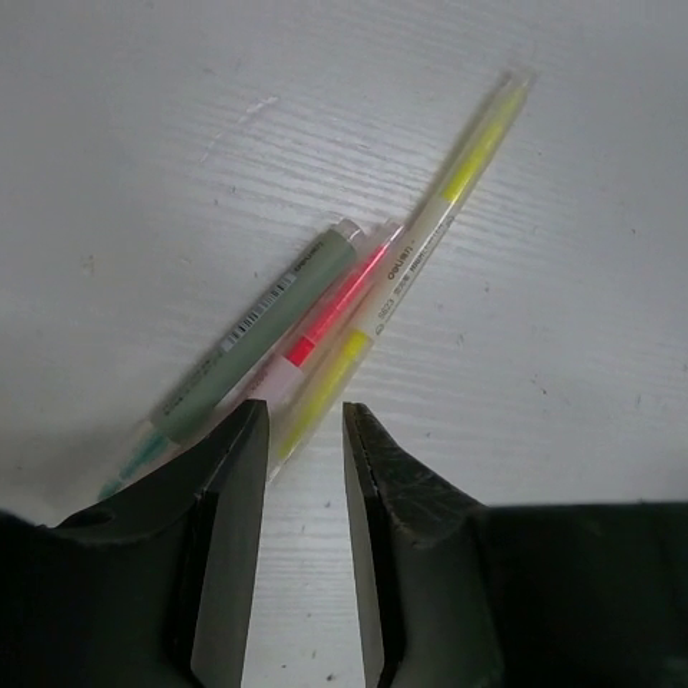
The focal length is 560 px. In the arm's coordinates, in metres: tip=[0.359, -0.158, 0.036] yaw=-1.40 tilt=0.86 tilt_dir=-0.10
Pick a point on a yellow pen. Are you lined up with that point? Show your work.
Yellow pen: pixel (412, 251)
Where the gripper would land if it went straight down: (283, 400)
Offset right in the image ~ 0.041 m
Offset up in the image ~ 0.046 m
Image right, in the arm's axes = (cos(yaw), sin(yaw)) = (cos(-1.40), sin(-1.40)) = (0.170, -0.985)
Image up, in the arm's axes = (-sin(yaw), cos(yaw)) = (0.985, 0.170)
Move = offset right * image right + offset up * image up = 0.041 * (0.170, -0.985) + 0.046 * (0.985, 0.170) = (0.052, -0.033) m
Goal = tip + move = (0.359, -0.158) + (0.052, -0.033) = (0.411, -0.191) m
Distance to move = sqrt(0.052**2 + (-0.033)**2) = 0.062 m
Lined up (within 0.02 m)? 0.062 >= 0.02, so no
